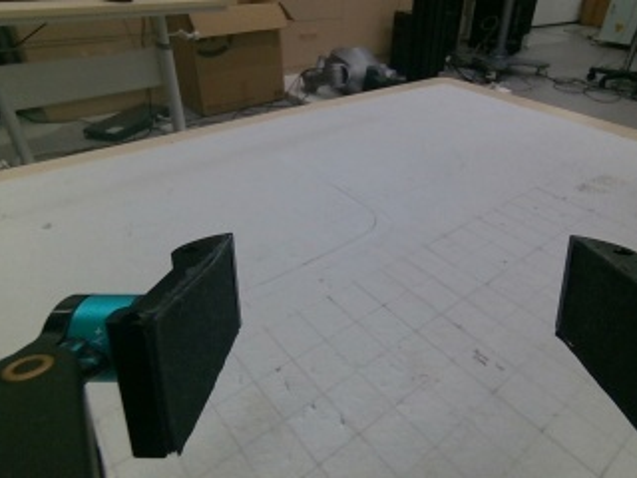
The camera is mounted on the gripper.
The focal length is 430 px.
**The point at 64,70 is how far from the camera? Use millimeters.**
1643 millimeters

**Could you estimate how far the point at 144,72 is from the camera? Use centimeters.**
181.0 centimeters

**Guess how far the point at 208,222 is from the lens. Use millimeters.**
307 millimeters

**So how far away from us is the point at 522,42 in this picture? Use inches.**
147.2 inches

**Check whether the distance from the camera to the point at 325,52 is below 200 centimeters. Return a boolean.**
false

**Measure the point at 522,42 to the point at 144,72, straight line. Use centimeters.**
337.7 centimeters

